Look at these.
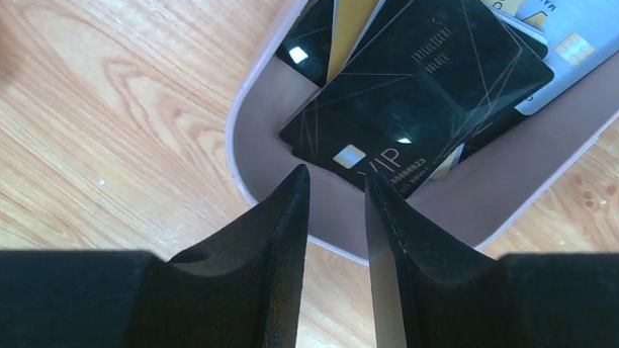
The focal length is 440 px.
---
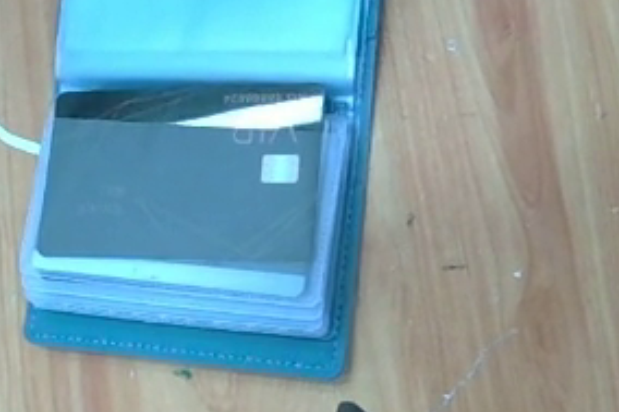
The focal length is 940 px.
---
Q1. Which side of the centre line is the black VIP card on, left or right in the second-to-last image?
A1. right

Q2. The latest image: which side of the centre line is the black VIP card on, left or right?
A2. left

